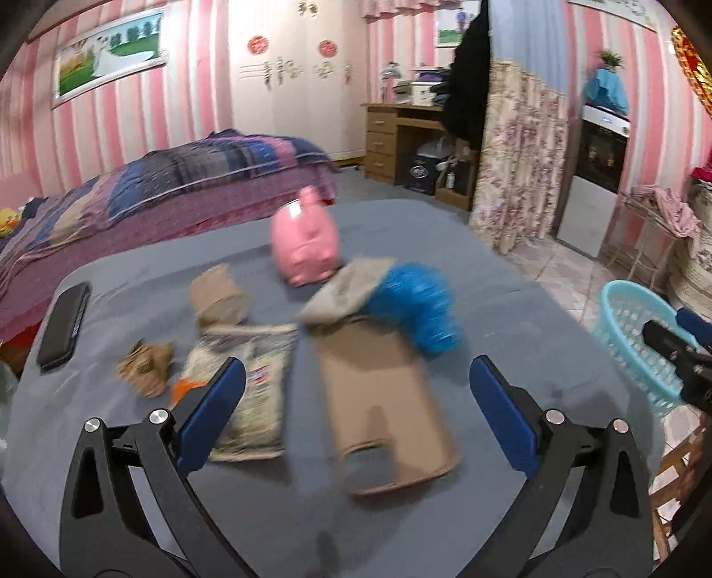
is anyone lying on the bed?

no, nobody's there

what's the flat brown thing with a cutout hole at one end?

it looks like a piece of cardboard.

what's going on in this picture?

a gripper is reaching over a grey table scattered with packaging and odds and ends, in a bedroom with striped walls.

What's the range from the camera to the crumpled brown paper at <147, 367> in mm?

162

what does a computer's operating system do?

it manages the hardware and lets other programs run on it.

